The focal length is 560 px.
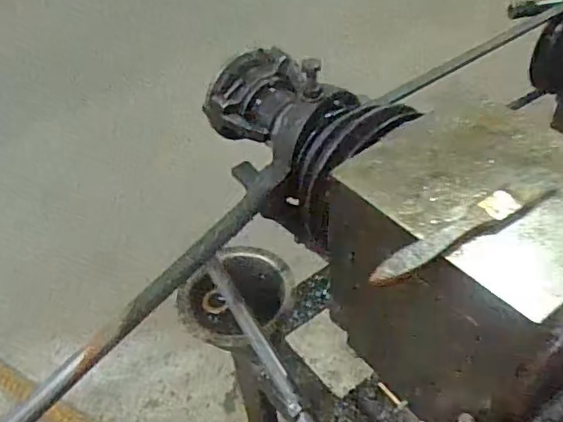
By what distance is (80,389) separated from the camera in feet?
4.71

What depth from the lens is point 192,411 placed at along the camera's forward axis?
1.42m

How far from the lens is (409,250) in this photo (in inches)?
13.74

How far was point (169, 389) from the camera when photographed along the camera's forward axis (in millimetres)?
1453

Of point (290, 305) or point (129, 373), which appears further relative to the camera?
point (129, 373)

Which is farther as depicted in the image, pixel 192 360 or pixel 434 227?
pixel 192 360

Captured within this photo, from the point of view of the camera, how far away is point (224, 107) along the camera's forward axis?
22.66 inches

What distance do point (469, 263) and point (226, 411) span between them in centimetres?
117.7

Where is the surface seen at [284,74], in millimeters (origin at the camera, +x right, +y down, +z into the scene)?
(3, -145, 597)

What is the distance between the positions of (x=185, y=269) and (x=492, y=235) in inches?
9.87

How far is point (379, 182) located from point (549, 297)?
0.13 metres

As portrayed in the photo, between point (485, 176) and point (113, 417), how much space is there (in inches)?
51.11

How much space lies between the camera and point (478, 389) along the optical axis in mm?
418

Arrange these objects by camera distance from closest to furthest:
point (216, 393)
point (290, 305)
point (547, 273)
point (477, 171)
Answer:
point (547, 273) < point (477, 171) < point (290, 305) < point (216, 393)

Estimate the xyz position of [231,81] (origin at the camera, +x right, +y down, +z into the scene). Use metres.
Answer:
(-0.052, -0.135, 0.583)

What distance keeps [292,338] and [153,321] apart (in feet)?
1.24

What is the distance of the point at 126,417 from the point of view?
1.43 metres

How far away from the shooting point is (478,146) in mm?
417

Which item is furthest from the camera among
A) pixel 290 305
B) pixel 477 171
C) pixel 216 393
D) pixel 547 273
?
pixel 216 393

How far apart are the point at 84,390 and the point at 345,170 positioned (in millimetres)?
1266

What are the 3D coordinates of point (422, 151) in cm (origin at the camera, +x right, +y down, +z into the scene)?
(10.5, -4.4, 42.2)

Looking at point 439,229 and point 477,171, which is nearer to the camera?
point 439,229

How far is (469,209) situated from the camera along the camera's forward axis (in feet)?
1.21
